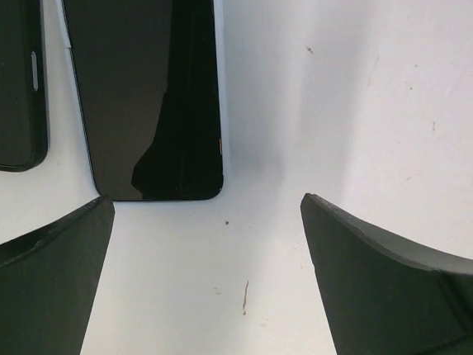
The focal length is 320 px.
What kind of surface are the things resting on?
A white, slightly marked flat surface
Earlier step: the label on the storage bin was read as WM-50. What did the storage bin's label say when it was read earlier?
WM-50
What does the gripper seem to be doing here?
Probably reaching to pick up a phone
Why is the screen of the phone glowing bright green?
The phone's screen isn't glowing green; it is dark and looks switched off.
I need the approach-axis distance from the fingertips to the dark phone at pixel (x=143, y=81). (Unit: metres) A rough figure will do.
0.05 meters
